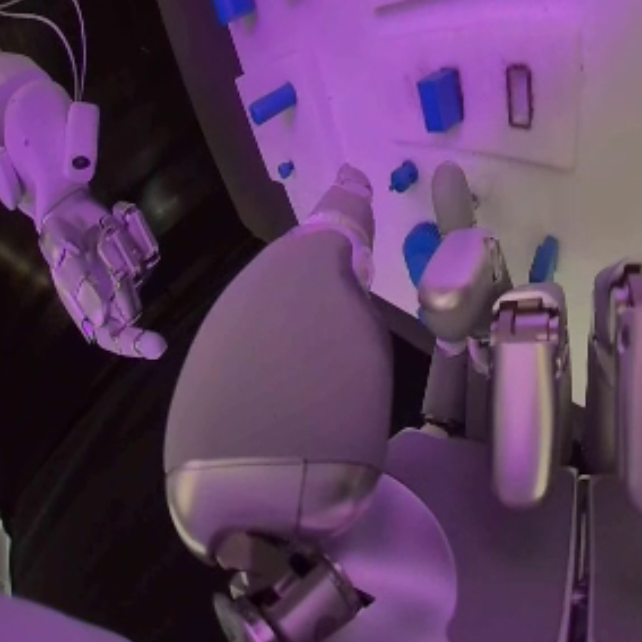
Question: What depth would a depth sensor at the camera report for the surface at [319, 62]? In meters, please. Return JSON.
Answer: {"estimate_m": 0.196}

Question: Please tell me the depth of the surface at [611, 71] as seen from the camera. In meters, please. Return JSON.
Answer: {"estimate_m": 0.062}

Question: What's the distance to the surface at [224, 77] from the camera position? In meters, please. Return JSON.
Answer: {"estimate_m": 0.361}

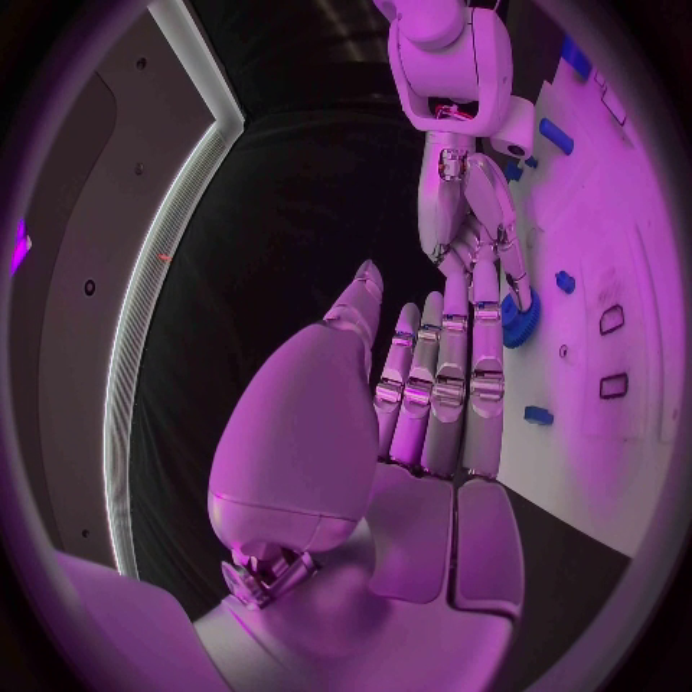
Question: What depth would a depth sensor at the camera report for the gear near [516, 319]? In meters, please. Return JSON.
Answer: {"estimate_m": 0.185}

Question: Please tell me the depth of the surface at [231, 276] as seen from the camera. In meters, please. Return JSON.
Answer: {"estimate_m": 0.769}

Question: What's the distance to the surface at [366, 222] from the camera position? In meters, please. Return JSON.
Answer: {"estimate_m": 0.684}

